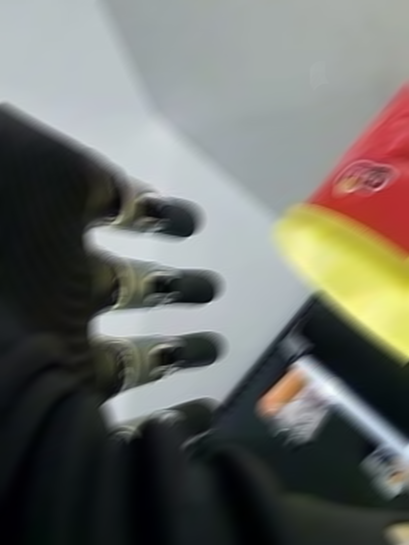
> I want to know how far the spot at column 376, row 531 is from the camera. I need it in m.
Around 0.061 m.
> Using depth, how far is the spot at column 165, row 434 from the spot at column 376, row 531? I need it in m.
Around 0.034 m.
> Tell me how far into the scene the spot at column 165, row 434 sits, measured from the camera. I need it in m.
Around 0.063 m.
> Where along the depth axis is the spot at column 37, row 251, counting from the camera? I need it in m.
Around 0.072 m.
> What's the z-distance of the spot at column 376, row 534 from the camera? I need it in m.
Around 0.061 m.
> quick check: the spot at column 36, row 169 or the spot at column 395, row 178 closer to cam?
The spot at column 36, row 169.
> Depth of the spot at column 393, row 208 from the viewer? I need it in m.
Around 0.116 m.
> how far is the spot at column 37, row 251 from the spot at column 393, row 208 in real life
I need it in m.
Around 0.088 m.
